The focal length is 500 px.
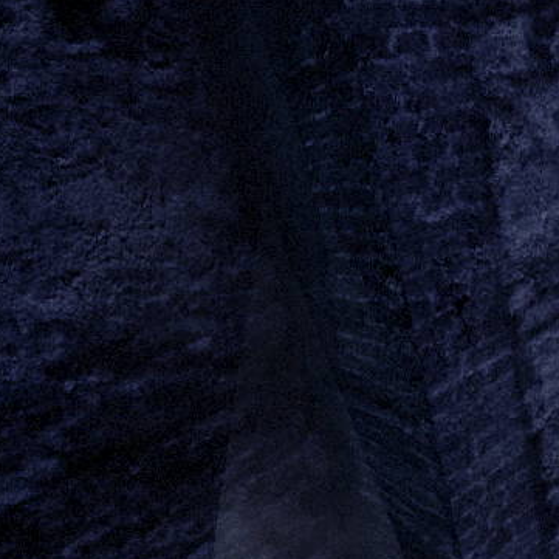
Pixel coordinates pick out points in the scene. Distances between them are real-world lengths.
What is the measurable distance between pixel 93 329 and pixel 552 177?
1.74 metres

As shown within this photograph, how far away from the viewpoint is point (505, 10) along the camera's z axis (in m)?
1.69

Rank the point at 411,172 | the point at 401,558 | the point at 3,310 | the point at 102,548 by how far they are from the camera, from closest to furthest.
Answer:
the point at 411,172 → the point at 3,310 → the point at 102,548 → the point at 401,558

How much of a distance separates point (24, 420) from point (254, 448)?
88 cm

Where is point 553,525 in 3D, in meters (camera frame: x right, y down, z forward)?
(1.09, 0.98, 1.80)

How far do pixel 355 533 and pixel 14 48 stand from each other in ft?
7.63

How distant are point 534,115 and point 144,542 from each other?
83.5 inches

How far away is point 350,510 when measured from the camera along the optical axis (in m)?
2.22

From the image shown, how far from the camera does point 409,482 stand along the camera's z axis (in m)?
1.70

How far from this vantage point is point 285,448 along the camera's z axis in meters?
2.14

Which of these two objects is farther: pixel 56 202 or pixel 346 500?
pixel 346 500

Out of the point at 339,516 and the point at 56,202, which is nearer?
the point at 56,202

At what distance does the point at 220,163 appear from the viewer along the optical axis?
2.02 metres

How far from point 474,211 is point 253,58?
0.94m

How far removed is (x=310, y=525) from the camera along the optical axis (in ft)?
7.23

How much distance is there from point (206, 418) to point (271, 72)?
4.25ft

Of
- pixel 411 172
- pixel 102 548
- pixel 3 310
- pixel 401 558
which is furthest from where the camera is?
pixel 401 558

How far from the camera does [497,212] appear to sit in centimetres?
166

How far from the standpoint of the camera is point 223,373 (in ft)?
6.57

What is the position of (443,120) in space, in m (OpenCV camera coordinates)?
(0.51, -0.48, 1.55)

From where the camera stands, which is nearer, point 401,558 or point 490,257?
point 490,257

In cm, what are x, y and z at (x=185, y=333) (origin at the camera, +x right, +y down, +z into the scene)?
(-36, 22, 193)

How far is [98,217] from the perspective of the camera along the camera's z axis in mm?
1786
